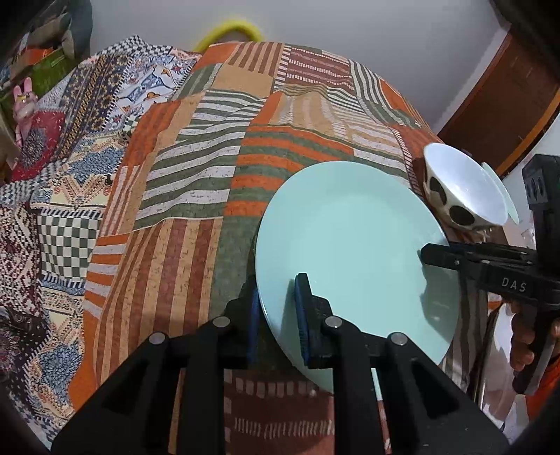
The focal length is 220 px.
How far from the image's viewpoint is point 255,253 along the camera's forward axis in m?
0.115

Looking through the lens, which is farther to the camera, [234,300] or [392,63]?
[392,63]

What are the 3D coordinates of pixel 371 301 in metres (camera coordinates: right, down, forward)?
(0.065, 0.054, 0.136)

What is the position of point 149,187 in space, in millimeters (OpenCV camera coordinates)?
(-146, -43, 205)

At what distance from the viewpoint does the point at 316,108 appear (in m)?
0.282

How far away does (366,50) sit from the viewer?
1.010 metres

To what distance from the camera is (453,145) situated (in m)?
1.531

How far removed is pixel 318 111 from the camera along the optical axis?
0.271 meters

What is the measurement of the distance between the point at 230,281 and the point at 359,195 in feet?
0.395

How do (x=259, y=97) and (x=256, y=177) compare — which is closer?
(x=256, y=177)

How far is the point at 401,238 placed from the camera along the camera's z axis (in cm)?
16.6

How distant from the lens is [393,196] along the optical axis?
0.571 ft

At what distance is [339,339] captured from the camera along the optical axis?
68mm

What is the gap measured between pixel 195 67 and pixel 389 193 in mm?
524

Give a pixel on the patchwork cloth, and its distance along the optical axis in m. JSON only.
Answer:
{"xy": [196, 182], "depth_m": 0.170}

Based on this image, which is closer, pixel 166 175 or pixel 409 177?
pixel 166 175

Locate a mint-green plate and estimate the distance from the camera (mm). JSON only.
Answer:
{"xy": [354, 245], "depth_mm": 152}

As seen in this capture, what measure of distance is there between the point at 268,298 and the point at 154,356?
0.212 ft

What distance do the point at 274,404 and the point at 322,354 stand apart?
0.071m
